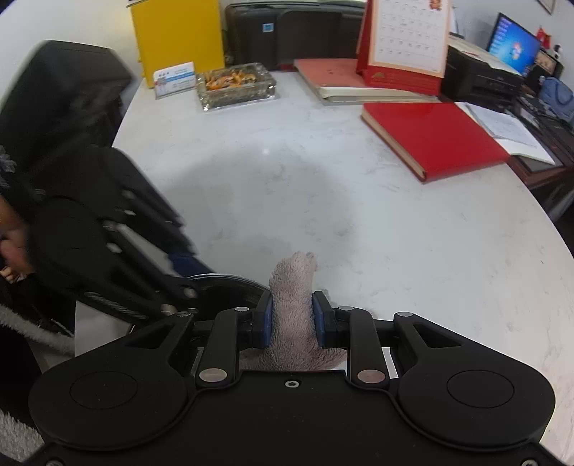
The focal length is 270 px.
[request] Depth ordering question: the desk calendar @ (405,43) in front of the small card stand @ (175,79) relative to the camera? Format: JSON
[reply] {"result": true}
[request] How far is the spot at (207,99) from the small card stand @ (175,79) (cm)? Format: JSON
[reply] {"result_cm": 15.4}
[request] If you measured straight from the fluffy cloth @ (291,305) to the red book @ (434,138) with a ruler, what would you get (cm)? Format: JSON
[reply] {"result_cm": 37.4}
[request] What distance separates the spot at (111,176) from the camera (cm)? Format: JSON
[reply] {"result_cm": 14.2}
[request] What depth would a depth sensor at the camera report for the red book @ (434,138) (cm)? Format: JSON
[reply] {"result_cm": 35.8}
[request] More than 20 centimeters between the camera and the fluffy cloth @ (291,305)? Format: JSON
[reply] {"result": false}
